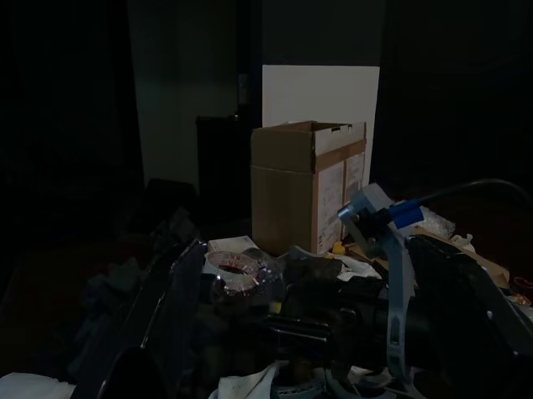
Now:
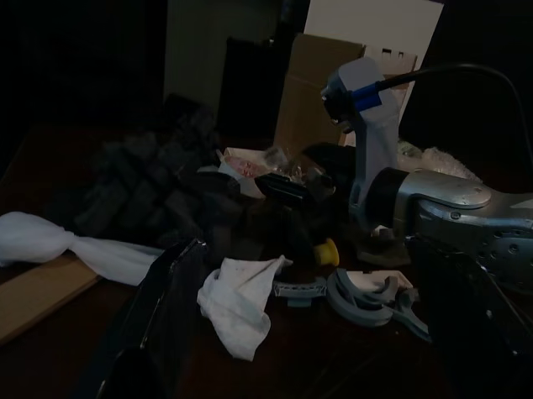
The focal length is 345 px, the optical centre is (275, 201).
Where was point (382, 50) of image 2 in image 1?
[332, 130]
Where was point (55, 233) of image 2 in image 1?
[49, 388]
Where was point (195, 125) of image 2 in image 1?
[174, 230]
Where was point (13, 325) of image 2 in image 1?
out of view
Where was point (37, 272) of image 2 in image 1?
out of view
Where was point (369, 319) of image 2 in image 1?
out of view
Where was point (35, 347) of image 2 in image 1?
out of view
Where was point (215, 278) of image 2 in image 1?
out of view
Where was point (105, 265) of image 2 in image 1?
out of view
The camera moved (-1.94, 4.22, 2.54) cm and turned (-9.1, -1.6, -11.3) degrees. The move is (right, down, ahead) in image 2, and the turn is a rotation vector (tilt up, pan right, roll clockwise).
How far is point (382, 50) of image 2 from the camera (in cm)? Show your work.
In image 1: (332, 130)
Lens distortion: small
Without the rotation = (332, 130) rotated by (9.1, 1.6, 11.3) degrees = (364, 85)
Shift in y = 85 - 50 = 35 px
Pixels from centre = 85 - 201 = -116 px
Depth = (focal length × move down - pixels from centre × move ahead) / shift = (345 × 4.22 - (-116) × 2.54) / 35 = (1455.9 - (-294.64)) / 35 = 1750.54 / 35 = 50.0 cm
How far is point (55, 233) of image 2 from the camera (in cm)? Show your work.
In image 1: (49, 388)
Lens distortion: small
Without the rotation = (49, 388) rotated by (9.1, 1.6, 11.3) degrees = (51, 278)
Shift in y = 278 - 233 = 45 px
Pixels from centre = 278 - 201 = 77 px
Depth = (focal length × move down - pixels from centre × move ahead) / shift = (345 × 4.22 - 77 × 2.54) / 45 = (1455.9 - 195.58) / 45 = 1260.32 / 45 = 28.0 cm
